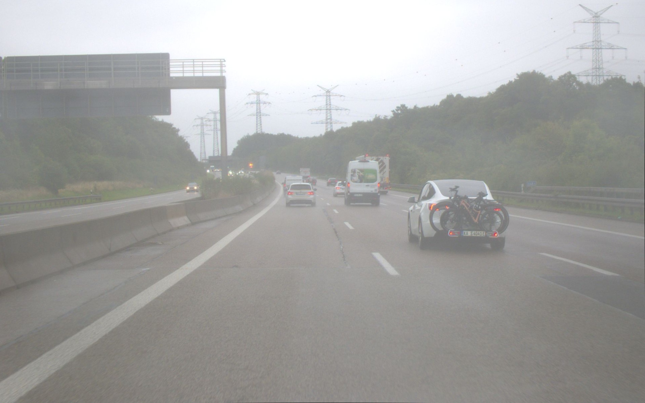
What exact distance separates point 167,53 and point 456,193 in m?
43.9

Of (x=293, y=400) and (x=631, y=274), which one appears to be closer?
(x=293, y=400)

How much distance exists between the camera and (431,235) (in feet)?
79.0

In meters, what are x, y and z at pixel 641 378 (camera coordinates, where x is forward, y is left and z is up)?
(9.02, -2.51, -1.41)

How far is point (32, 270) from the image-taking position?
693 inches

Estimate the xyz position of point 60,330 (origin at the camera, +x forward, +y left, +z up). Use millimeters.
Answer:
(11975, 2705, -1379)

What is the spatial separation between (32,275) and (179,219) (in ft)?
64.4

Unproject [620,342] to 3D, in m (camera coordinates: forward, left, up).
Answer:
(11.14, -2.91, -1.39)

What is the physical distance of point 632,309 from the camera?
1405 cm

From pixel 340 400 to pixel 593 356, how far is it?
9.85 ft

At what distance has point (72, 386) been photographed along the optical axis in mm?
8651

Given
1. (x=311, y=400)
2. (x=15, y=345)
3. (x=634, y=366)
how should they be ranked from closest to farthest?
1. (x=311, y=400)
2. (x=634, y=366)
3. (x=15, y=345)

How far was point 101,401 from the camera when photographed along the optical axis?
7963 mm

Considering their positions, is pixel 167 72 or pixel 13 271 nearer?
pixel 13 271

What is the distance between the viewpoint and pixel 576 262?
22.1m

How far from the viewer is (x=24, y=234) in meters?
17.7

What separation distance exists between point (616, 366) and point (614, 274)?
9927mm

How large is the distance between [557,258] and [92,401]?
1678 centimetres

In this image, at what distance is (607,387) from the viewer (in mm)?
8606

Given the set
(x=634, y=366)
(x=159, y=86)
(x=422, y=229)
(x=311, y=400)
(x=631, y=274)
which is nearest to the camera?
(x=311, y=400)

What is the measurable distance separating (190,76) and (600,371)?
5625 cm

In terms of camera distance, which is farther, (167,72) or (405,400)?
(167,72)

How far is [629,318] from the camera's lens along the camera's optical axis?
12888 mm
